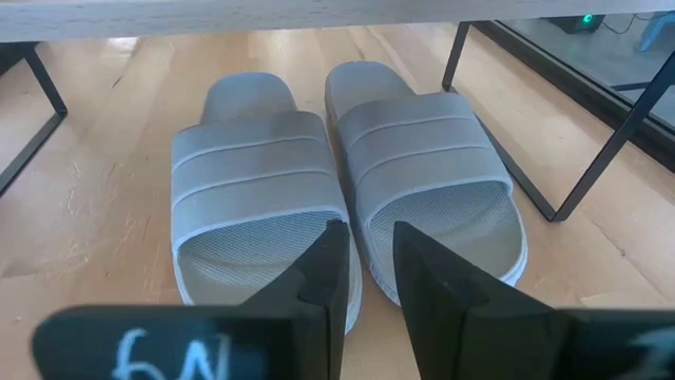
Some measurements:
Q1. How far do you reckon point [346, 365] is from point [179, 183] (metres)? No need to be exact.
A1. 0.13

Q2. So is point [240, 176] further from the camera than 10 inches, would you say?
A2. no

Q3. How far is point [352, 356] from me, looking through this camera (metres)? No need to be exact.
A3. 0.17

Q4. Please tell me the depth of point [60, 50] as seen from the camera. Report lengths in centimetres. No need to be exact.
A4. 45

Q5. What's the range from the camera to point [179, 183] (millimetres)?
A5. 186

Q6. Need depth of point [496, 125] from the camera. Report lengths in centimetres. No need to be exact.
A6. 32

